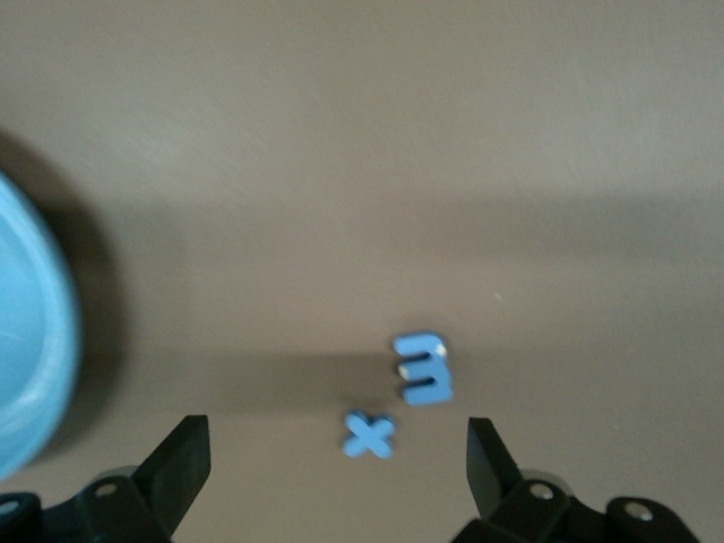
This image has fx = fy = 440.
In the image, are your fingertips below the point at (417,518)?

No

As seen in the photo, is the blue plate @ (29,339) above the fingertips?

Yes

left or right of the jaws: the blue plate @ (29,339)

Left

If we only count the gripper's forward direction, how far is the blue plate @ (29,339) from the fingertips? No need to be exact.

0.06 metres

